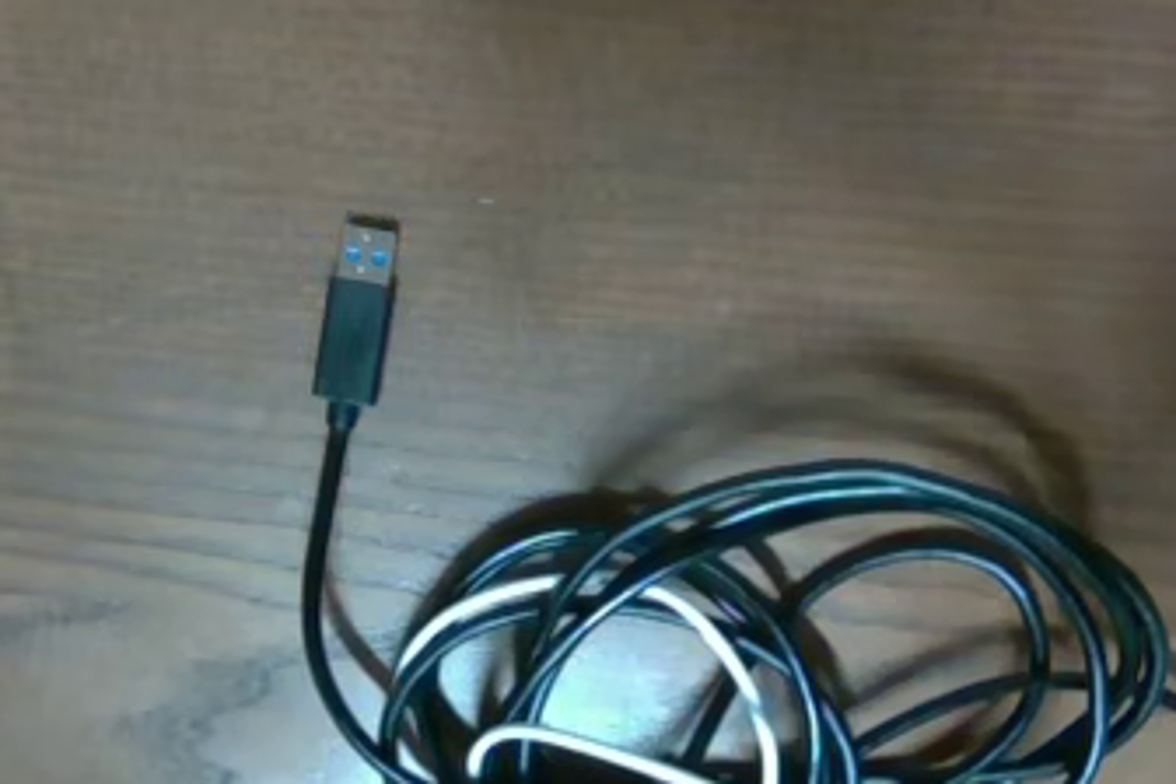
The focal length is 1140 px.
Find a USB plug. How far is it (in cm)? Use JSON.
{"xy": [355, 299], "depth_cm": 25.7}
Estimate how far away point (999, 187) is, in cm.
25.3
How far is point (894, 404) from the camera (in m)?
0.264
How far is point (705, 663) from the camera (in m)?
0.279
